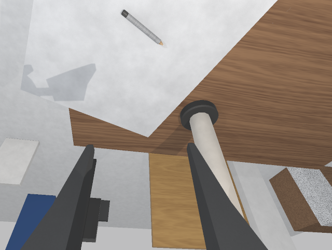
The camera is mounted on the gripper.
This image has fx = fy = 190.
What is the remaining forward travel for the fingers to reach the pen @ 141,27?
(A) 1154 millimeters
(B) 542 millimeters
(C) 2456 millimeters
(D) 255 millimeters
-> D
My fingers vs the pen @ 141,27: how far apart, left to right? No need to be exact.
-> right by 6 millimeters
